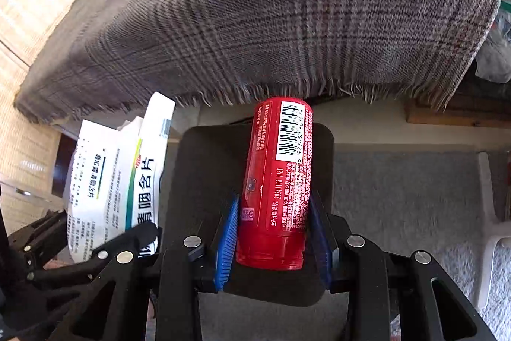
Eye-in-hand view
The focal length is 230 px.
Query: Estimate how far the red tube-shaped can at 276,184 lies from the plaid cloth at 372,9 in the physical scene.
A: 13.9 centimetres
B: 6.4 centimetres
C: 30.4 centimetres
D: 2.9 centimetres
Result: A
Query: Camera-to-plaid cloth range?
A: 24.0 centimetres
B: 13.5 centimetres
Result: B
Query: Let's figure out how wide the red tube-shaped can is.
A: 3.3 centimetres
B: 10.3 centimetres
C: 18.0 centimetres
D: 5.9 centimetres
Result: A
